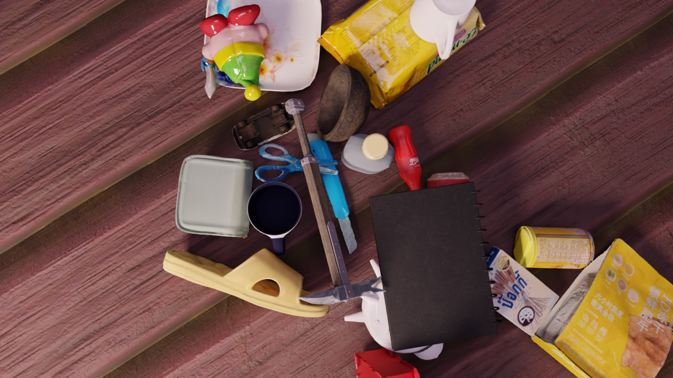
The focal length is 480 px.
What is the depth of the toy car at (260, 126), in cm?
78.0
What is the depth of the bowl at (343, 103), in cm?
75.3
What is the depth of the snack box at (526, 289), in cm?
77.5
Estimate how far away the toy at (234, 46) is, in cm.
74.0
